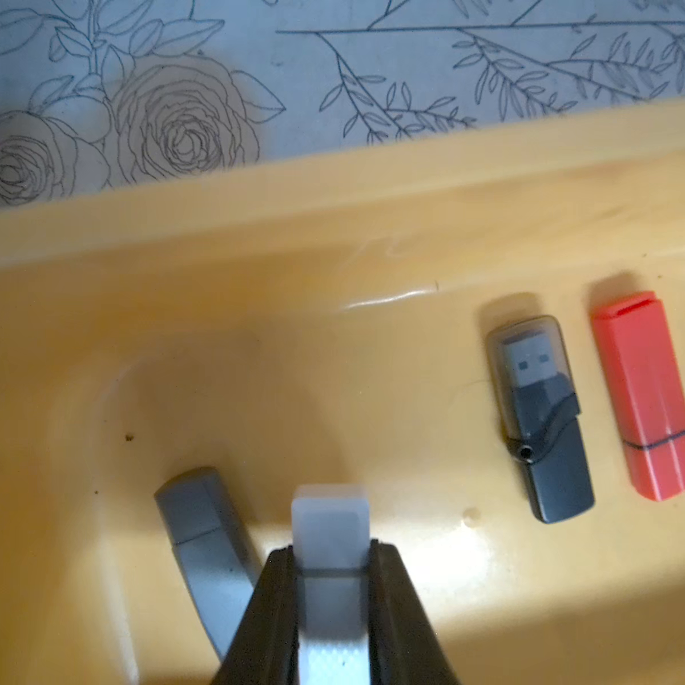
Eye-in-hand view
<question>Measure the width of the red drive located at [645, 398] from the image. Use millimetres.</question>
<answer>19 millimetres</answer>
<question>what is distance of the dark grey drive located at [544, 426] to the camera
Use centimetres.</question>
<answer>10.4 centimetres</answer>
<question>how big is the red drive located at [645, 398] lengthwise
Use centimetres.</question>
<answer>5.6 centimetres</answer>
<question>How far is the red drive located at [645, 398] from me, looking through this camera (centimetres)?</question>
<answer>10.4 centimetres</answer>
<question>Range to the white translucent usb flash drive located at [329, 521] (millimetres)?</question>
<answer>87 millimetres</answer>
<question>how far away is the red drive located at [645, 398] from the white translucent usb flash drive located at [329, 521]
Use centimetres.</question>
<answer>9.1 centimetres</answer>
